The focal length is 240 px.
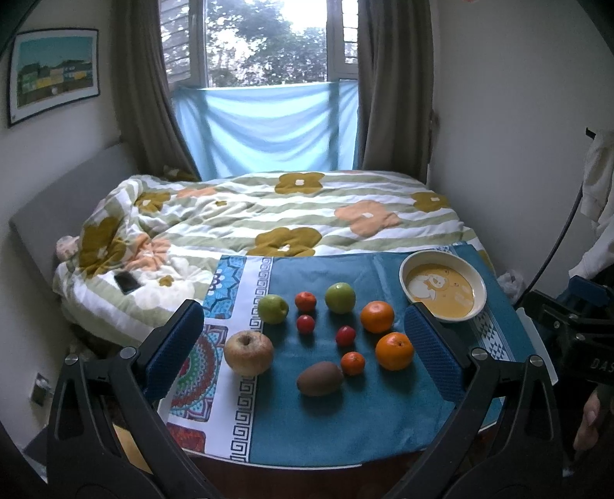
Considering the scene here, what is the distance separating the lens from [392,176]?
1.365 m

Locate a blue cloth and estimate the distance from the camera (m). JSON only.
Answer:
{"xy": [338, 422], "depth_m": 0.261}

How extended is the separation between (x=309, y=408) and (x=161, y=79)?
178.4 centimetres

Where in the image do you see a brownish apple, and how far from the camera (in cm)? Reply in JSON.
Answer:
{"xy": [249, 353], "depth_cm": 29.2}

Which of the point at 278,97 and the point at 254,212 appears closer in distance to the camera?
the point at 254,212

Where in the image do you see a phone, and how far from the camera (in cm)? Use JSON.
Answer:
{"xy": [127, 283], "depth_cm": 70.4}

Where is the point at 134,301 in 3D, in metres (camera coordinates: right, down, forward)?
(-0.568, 0.185, 0.624)

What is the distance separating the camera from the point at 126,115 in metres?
1.108

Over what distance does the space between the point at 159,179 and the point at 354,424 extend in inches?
65.87

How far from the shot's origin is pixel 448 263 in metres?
0.478

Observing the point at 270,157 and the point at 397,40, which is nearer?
the point at 397,40

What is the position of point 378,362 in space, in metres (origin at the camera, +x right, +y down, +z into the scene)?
(0.111, 0.178, 0.334)

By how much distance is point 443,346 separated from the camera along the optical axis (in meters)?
0.071

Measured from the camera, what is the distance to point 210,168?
1.608m

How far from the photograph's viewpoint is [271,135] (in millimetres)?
1507

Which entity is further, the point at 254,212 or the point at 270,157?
the point at 270,157

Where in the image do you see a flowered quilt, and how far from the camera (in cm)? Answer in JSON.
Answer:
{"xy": [288, 214], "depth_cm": 104.4}

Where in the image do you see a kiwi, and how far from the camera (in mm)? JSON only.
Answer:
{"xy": [319, 378], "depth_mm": 287}

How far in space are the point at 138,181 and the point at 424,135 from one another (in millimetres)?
1777

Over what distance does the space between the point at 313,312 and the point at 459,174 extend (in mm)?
1236

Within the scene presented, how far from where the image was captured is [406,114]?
1.289 meters

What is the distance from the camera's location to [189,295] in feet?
2.226
